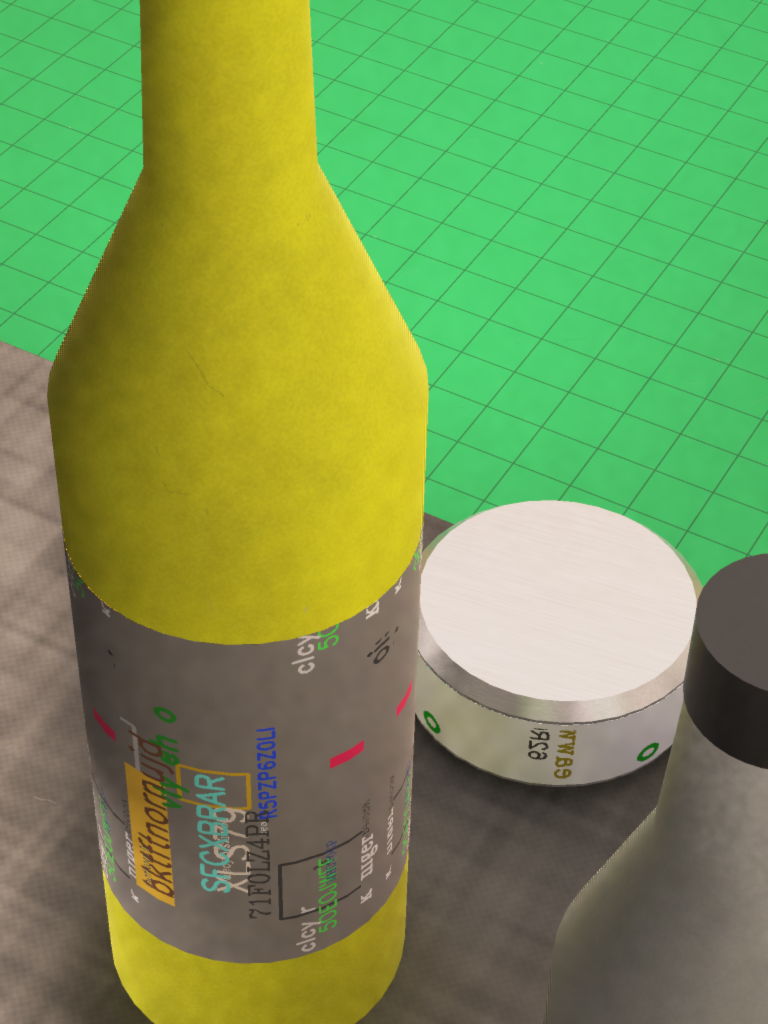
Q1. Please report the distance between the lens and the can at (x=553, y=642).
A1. The can at (x=553, y=642) sits about 0.591 metres away.

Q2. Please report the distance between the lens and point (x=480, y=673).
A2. Point (x=480, y=673) sits about 0.582 metres away.

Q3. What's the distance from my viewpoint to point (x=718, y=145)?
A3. The depth is 1.957 metres.

